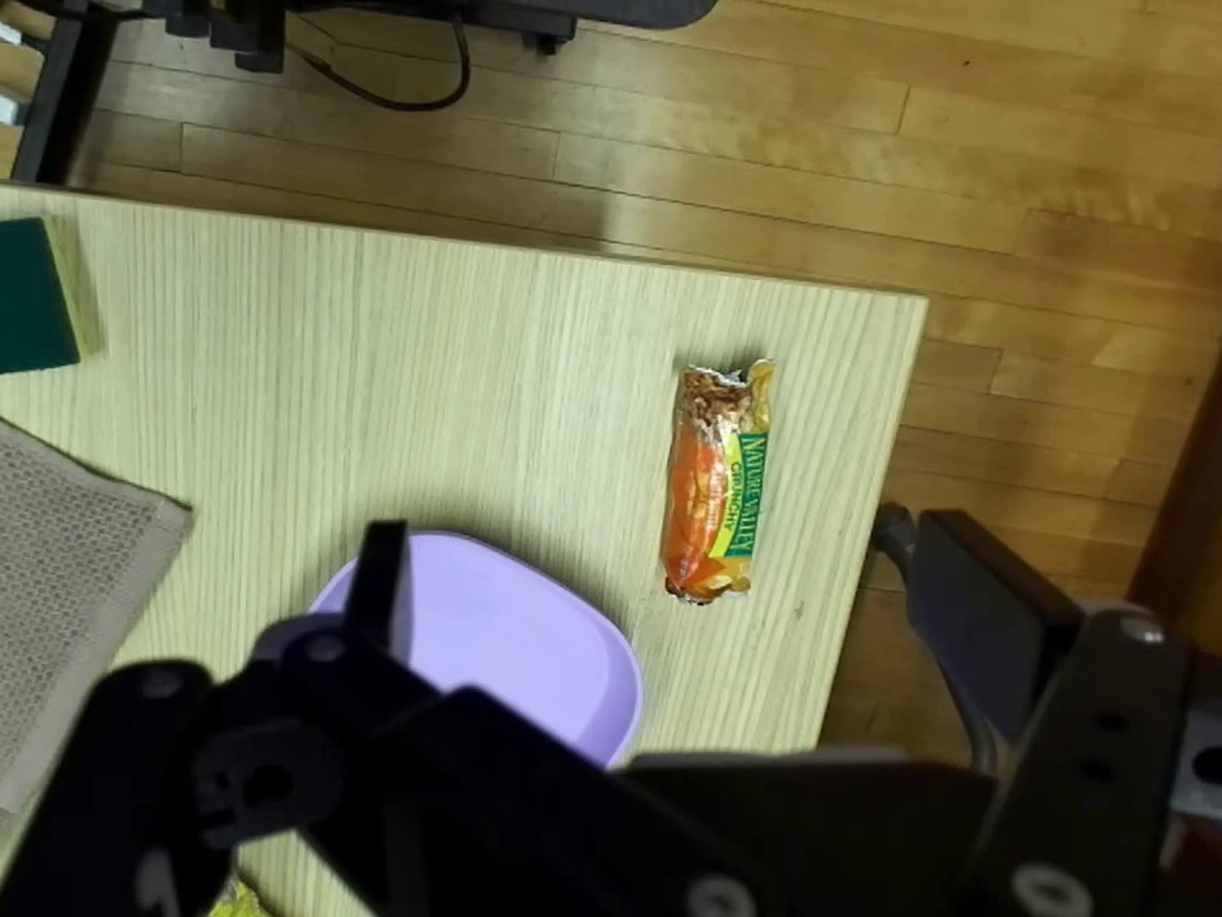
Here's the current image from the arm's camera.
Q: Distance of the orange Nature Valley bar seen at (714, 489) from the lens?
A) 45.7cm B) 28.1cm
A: A
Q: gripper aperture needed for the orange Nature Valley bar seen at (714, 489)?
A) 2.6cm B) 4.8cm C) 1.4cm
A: B
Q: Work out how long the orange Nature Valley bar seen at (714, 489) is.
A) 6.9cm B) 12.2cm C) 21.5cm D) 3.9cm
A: B
